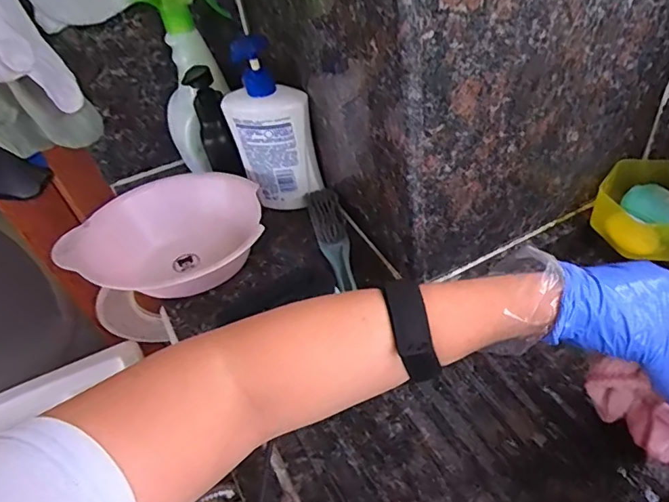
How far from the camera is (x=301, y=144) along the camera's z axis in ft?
1.921

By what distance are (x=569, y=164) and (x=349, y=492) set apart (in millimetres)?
384

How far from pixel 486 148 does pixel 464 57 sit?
0.306ft

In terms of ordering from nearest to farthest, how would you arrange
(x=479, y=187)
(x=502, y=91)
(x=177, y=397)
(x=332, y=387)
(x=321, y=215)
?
1. (x=177, y=397)
2. (x=332, y=387)
3. (x=502, y=91)
4. (x=479, y=187)
5. (x=321, y=215)

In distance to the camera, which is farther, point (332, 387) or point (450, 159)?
point (450, 159)

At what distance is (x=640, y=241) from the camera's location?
1.662ft

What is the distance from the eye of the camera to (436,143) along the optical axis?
0.415 meters

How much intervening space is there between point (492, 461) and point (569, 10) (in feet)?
1.221

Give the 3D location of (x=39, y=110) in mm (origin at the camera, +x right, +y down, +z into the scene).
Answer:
(-301, -145, 590)

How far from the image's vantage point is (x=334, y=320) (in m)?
0.302

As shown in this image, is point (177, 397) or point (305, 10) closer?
point (177, 397)

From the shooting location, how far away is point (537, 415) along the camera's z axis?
442 millimetres

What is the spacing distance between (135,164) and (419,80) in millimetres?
493

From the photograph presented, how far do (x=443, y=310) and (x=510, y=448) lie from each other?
0.197 metres

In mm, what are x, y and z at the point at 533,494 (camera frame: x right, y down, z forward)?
(162, 198, 386)

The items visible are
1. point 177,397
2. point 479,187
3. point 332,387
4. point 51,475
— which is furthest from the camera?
point 479,187

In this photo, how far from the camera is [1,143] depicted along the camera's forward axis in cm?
65.2

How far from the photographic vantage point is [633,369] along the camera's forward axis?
332 mm

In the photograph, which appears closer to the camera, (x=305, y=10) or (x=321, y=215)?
(x=305, y=10)

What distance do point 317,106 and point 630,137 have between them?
348 mm

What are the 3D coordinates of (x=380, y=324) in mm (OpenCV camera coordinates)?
(28, 44, 301)

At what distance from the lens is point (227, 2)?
655 millimetres

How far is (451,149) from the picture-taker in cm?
42.6
